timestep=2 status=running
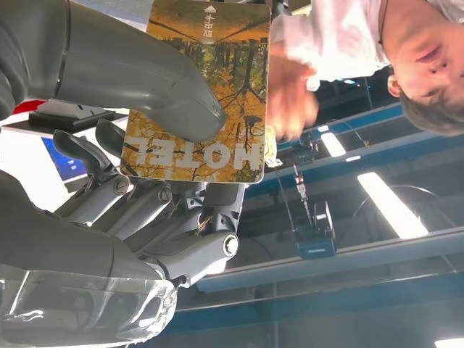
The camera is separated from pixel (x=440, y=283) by 1.95 m.
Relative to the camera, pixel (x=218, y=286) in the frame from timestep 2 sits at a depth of 2.74 m.
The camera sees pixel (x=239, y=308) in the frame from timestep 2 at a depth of 2.28 m.
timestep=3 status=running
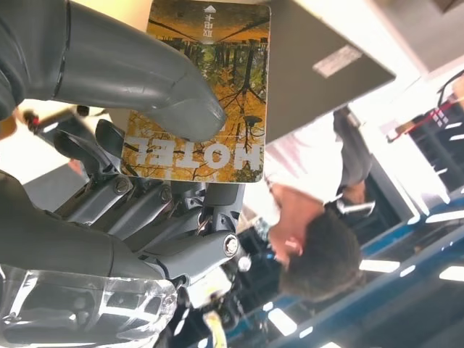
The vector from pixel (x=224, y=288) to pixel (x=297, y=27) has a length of 1.83 m.
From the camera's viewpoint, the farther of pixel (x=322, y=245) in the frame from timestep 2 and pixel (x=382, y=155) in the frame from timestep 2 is pixel (x=382, y=155) in the frame from timestep 2.
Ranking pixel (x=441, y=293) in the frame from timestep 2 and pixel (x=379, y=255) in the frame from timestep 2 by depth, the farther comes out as pixel (x=379, y=255) in the frame from timestep 2.
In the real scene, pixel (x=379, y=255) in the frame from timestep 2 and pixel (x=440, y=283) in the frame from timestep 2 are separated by 0.45 m, point to point.
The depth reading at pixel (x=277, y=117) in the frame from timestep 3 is 0.42 m.
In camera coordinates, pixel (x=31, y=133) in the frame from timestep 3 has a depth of 0.51 m.
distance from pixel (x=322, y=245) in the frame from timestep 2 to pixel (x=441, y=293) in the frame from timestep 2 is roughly 0.73 m
